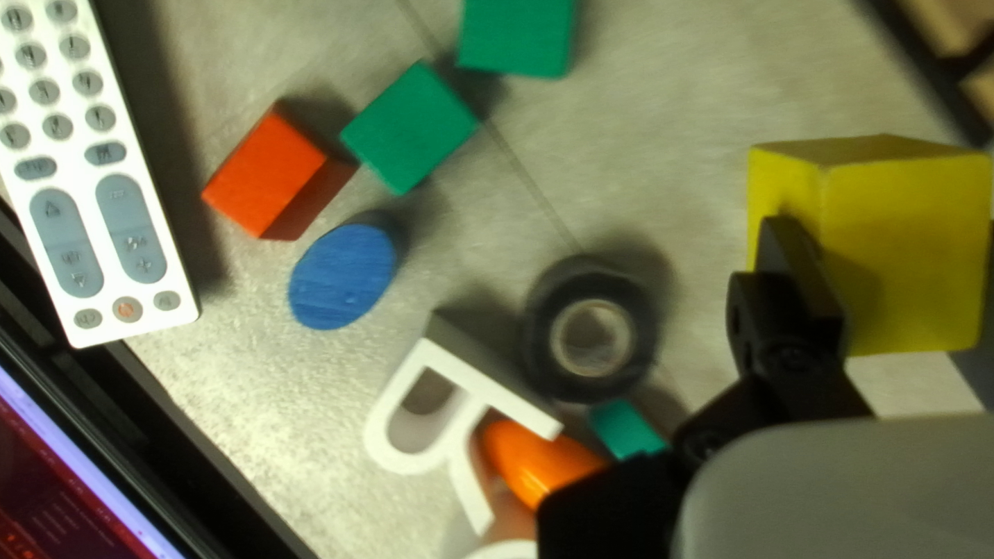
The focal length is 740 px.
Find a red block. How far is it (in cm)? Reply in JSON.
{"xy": [277, 181], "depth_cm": 27.1}
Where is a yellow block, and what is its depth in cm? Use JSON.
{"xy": [888, 194], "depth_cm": 14.0}
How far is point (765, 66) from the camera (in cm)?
31.2
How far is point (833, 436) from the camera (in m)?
0.08
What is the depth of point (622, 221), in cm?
31.7
